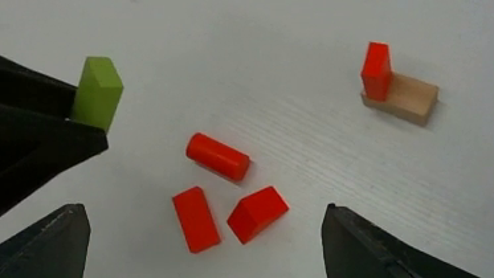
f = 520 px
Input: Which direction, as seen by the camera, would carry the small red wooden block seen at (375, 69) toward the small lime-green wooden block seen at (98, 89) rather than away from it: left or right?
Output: left
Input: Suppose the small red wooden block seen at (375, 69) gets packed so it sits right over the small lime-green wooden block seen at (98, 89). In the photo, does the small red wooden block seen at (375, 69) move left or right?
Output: left
